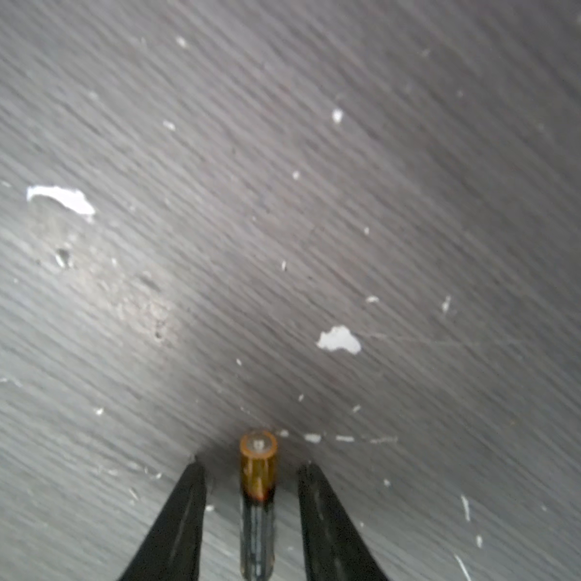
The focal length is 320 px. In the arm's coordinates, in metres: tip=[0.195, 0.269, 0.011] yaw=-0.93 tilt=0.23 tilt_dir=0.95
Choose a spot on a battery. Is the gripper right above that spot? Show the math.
Battery: pixel (257, 444)
Spot straight below the gripper: (250, 479)
Offset right in the image ≈ 0.002 m
Offset up in the image ≈ 0.013 m
Image right, in the arm's axes = (cos(yaw), sin(yaw)) = (cos(-0.93), sin(-0.93)) = (0.598, -0.802)
Image up, in the arm's axes = (-sin(yaw), cos(yaw)) = (0.802, 0.598)
Move = offset right × image right + offset up × image up = 0.002 × (0.598, -0.802) + 0.013 × (0.802, 0.598) = (0.012, 0.006) m
New position = tip + move = (0.195, 0.269) + (0.012, 0.006) = (0.207, 0.275) m
Length of the move = √(0.012² + 0.006²) = 0.013 m
Lined up (within 0.02 m)? 0.013 < 0.02, so yes
